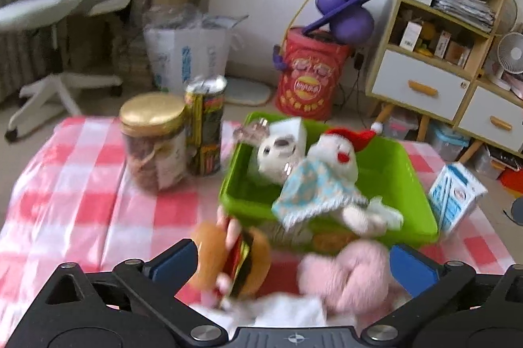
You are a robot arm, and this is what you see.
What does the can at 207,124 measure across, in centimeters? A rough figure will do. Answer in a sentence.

The breadth of the can at 207,124 is about 4 centimeters.

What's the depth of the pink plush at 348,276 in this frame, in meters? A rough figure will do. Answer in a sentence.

Relative to the camera, the pink plush at 348,276 sits at a depth of 0.28 meters.

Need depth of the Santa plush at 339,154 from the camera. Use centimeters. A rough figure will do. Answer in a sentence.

The Santa plush at 339,154 appears at a camera distance of 39 centimeters.

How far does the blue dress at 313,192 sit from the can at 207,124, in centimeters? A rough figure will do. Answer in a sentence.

The distance separating the can at 207,124 and the blue dress at 313,192 is roughly 16 centimeters.

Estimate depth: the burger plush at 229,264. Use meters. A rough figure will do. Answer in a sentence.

In this image, the depth of the burger plush at 229,264 is roughly 0.24 meters.

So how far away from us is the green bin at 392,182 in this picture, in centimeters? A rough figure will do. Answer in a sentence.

The green bin at 392,182 sits 46 centimeters from the camera.

